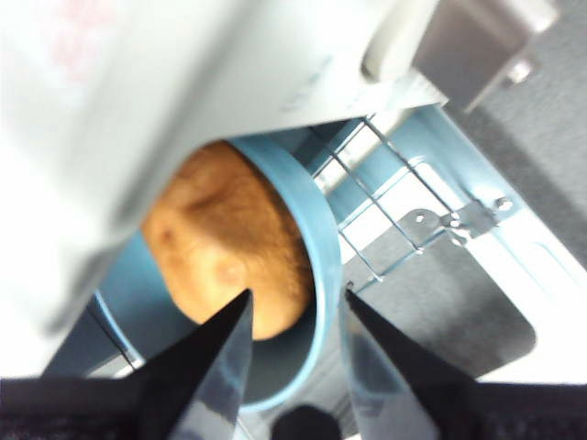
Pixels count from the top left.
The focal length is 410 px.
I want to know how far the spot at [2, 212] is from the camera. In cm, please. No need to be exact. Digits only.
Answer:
8
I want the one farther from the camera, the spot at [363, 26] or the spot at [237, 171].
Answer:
spot at [237, 171]
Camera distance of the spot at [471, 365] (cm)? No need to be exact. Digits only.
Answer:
26
